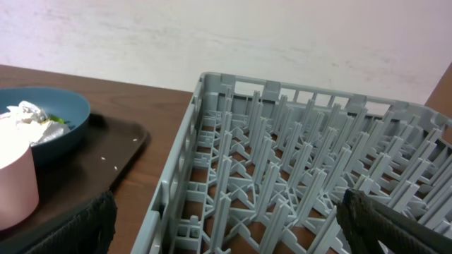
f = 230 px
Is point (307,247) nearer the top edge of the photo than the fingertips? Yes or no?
No.

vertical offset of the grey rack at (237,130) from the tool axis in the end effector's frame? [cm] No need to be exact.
12cm down.

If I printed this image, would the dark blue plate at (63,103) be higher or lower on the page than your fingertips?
Higher.

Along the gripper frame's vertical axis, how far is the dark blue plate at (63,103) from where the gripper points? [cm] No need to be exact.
6cm down.

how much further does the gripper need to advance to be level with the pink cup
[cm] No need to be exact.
Around 11cm.

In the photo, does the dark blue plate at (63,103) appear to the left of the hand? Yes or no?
Yes.

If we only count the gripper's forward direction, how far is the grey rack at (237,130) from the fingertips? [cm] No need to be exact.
Around 33cm.

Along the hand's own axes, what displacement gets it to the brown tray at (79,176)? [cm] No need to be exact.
20cm to the left, 12cm down and 18cm forward.

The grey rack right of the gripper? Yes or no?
Yes.

